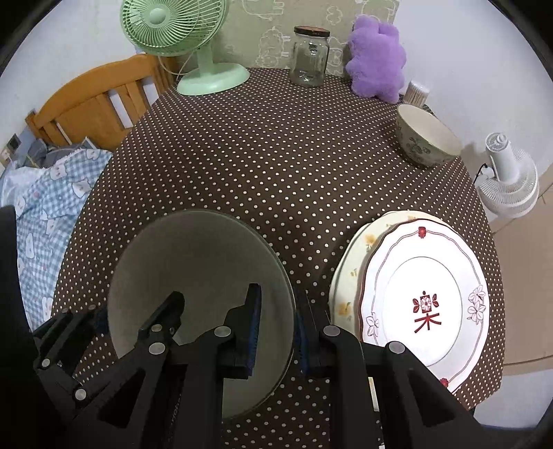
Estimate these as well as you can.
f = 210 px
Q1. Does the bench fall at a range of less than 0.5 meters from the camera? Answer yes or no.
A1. yes

